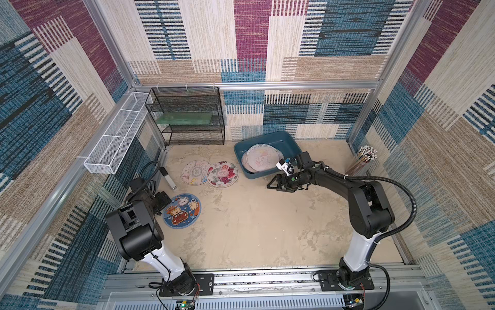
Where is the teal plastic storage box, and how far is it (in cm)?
(290, 149), 117.2 cm
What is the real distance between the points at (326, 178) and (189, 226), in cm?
63.8
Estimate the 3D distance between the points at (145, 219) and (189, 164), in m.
0.654
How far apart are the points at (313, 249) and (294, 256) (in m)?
0.092
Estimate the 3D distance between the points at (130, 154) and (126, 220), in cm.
52.3
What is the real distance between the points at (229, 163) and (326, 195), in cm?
54.9
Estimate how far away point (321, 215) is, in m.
0.933
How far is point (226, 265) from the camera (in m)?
0.796
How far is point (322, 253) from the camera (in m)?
0.821
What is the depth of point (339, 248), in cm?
83.6
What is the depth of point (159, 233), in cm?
50.2
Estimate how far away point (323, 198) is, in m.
0.986
